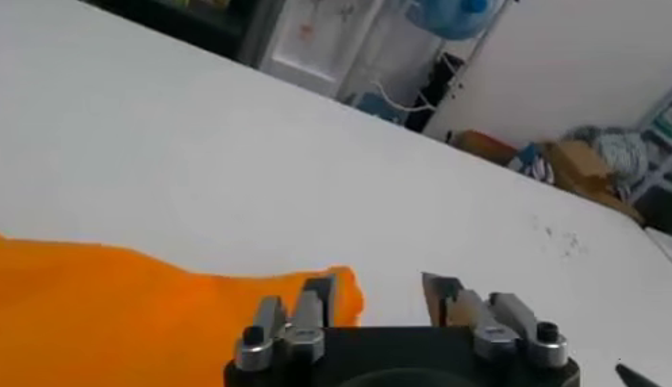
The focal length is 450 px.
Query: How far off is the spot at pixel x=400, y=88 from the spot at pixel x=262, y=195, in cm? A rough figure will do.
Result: Approx. 178 cm
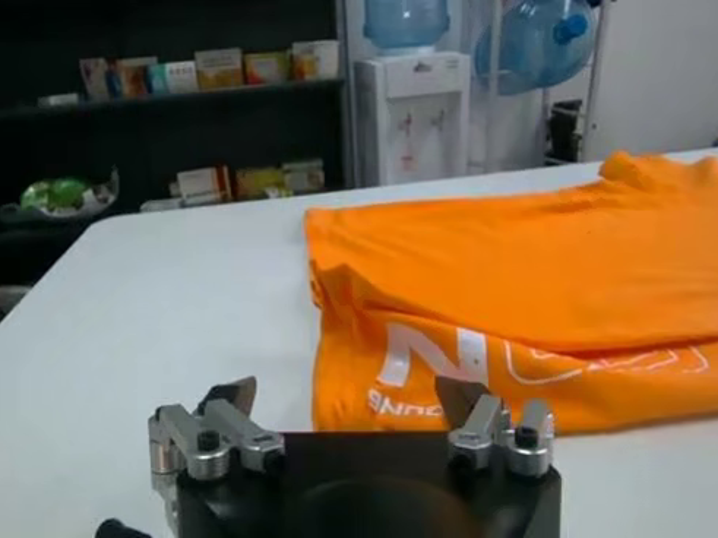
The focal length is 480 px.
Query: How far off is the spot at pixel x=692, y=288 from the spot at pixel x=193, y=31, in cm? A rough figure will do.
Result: Approx. 167 cm
